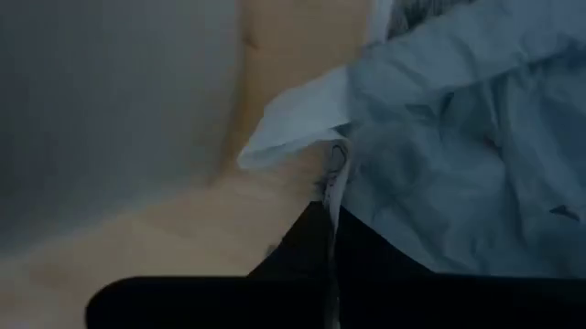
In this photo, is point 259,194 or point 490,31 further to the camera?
point 259,194

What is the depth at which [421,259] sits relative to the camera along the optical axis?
6.01 inches

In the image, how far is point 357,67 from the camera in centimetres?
14.2

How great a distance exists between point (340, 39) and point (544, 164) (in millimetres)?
120

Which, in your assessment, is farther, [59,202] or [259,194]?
[59,202]

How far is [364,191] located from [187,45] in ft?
0.472

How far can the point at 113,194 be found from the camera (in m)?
0.214

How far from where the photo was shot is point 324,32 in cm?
16.9

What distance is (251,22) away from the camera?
0.586 ft

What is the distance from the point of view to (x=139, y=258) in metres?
0.214

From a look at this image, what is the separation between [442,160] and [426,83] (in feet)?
0.128

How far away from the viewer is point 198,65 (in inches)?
7.44

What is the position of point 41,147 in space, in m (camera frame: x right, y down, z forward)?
(-0.193, -0.015, 0.222)

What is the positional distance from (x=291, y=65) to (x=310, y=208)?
0.108 metres

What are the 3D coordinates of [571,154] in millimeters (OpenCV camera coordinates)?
(129, -6, 136)

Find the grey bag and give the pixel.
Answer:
(334,174)

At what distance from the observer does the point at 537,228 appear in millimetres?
141
